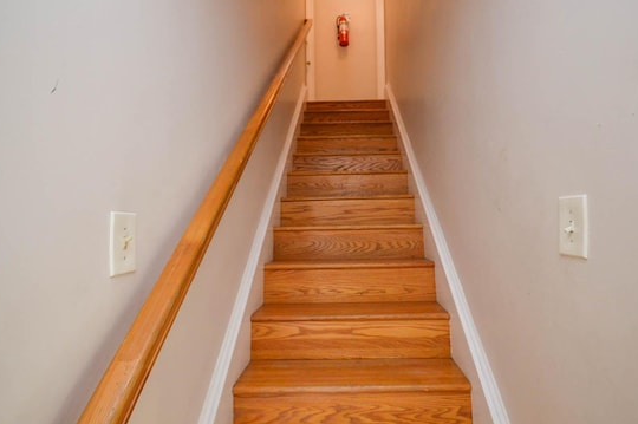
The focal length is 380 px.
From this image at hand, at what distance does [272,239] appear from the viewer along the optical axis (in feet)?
6.14

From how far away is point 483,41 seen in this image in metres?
1.04

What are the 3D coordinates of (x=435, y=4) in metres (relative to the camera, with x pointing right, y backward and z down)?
(0.50, -1.58, -0.90)

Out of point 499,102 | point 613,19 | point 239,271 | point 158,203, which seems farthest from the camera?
point 239,271

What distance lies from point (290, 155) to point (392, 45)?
1.42 meters

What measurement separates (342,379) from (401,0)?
245 centimetres

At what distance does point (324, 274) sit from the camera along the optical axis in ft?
5.39

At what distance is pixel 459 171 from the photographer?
133 centimetres

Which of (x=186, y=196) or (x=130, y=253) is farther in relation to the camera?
(x=186, y=196)

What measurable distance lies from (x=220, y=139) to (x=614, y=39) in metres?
0.98

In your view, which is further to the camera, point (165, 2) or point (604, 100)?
point (165, 2)

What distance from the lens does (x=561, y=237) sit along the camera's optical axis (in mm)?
694

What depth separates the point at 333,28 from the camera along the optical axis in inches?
168

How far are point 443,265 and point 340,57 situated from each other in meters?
3.45

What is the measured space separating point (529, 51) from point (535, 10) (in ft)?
0.26

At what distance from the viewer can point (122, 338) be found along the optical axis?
672mm

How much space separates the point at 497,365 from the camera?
3.37 feet

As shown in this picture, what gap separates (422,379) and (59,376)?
3.30 feet

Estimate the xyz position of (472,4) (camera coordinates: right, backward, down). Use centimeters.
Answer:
(47, -112, -64)

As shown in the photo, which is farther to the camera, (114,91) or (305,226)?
(305,226)

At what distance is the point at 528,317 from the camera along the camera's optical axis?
845mm

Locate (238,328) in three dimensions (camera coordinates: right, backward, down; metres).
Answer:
(-0.26, -1.27, 0.39)

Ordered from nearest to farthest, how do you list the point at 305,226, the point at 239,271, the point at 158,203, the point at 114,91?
the point at 114,91 < the point at 158,203 < the point at 239,271 < the point at 305,226
